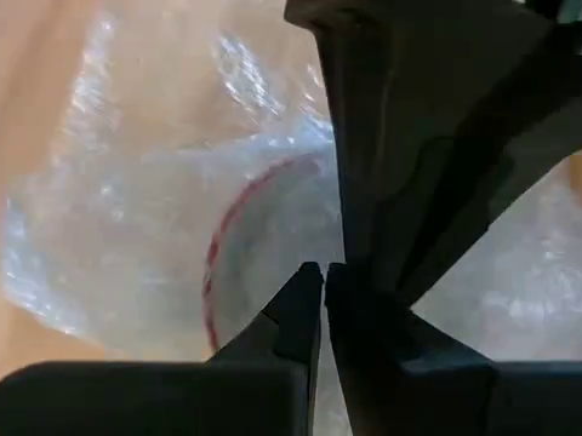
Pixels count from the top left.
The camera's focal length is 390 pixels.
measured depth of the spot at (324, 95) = 0.208 metres
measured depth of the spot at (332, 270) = 0.100 metres
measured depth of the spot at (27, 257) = 0.175 metres
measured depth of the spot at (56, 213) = 0.179 metres
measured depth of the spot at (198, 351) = 0.186 metres
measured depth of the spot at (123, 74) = 0.189 metres
